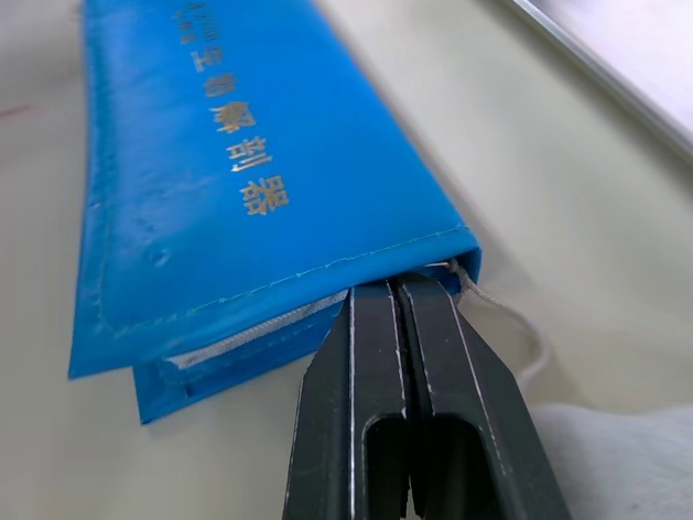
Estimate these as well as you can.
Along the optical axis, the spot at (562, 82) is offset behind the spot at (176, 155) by 0.9 inches.
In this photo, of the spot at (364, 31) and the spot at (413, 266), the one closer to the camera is the spot at (413, 266).
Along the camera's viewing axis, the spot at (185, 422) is 3.8 inches out.
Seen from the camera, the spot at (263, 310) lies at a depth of 3.5 inches.
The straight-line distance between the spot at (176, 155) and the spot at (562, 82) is 5.0 inches.
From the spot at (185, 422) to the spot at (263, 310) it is 1.3 inches.
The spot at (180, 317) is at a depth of 3.6 inches.
